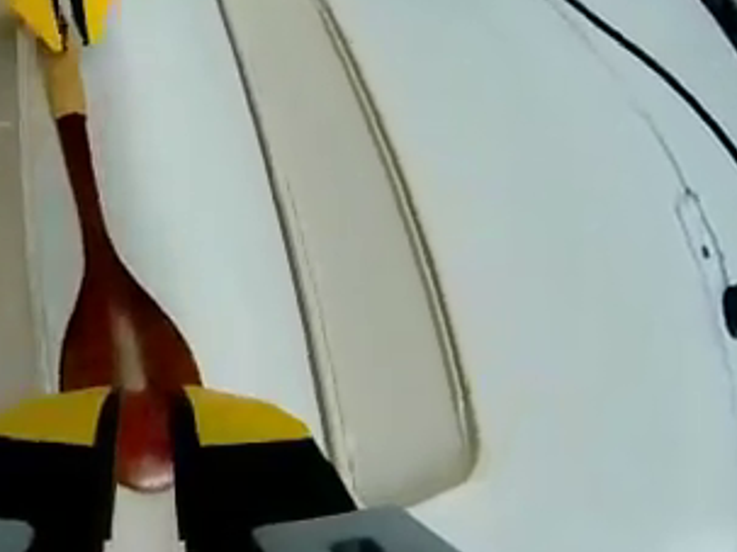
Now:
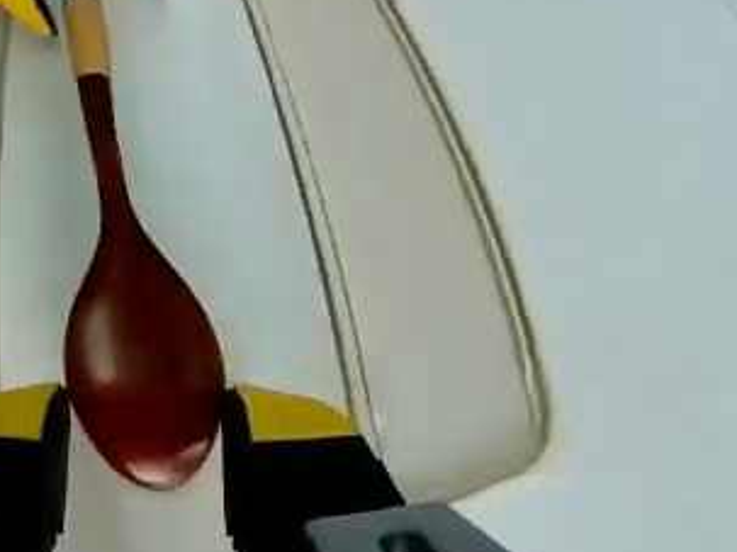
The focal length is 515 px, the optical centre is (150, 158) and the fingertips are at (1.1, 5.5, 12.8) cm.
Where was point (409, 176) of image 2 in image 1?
[374, 240]
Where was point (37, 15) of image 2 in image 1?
[56, 37]
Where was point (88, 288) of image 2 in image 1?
[77, 315]
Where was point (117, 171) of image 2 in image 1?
[97, 208]
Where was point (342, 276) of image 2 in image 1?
[321, 322]
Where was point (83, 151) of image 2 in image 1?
[65, 185]
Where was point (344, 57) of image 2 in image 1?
[323, 130]
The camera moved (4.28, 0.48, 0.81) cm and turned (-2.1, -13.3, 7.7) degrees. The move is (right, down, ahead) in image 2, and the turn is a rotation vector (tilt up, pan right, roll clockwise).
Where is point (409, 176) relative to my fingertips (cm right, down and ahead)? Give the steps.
Match in image 1: (374, 240)
Lens distortion: large, but it mostly cancels out here
Without the rotation = (374, 240) rotated by (2.1, 13.3, -7.7) degrees = (543, 187)
Parallax in x = 543 - 409 = 134 px
Pixels from centre = 543 - 150 = 393 px
Depth = (focal length · move right - pixels from centre · move ahead) / parallax = (515 · 4.28 - 393 · 0.81) / 134 = (2204.2 - 318.33) / 134 = 1885.87 / 134 = 14.1 cm
Right of the camera ≈ 7.9 cm
Down from the camera ≈ 0.5 cm
From the fingertips = (right, down, depth) - fingertips = (7.9, 0.5, 14.1) - (1.1, 5.5, 12.8) = (6.8, -5.0, 1.3) cm
Between the fingers? no
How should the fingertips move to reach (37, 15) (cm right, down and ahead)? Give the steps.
Match in image 1: (56, 37)
Lens distortion: small
Without the rotation = (56, 37) rotated by (2.1, 13.3, -7.7) degrees = (160, 25)
Parallax in x = 160 - 37 = 123 px
Pixels from centre = 160 - 150 = 10 px
Depth = (focal length · move right - pixels from centre · move ahead) / parallax = (515 · 4.28 - 10 · 0.81) / 123 = (2204.2 - 8.1) / 123 = 2196.1 / 123 = 17.9 cm
Right of the camera ≈ -4.1 cm
Down from the camera ≈ -5.2 cm
From the fingertips = (right, down, depth) - fingertips = (-4.1, -5.2, 17.9) - (1.1, 5.5, 12.8) = (-5.2, -10.7, 5.1) cm
Between the fingers? no
